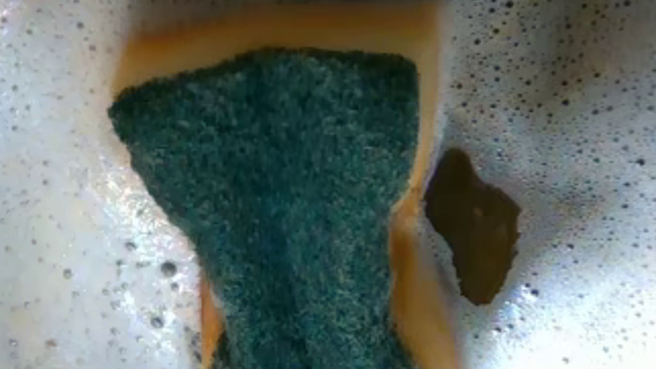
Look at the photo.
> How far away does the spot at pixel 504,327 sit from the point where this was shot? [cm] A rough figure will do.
15 cm.
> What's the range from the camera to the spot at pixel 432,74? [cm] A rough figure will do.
12 cm.
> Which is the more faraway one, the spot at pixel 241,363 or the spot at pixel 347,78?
The spot at pixel 241,363.
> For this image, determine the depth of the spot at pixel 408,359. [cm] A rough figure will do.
13 cm.
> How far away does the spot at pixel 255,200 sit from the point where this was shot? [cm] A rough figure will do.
11 cm.
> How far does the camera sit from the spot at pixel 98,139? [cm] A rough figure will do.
13 cm.
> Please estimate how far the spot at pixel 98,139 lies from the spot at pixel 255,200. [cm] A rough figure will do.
4 cm.
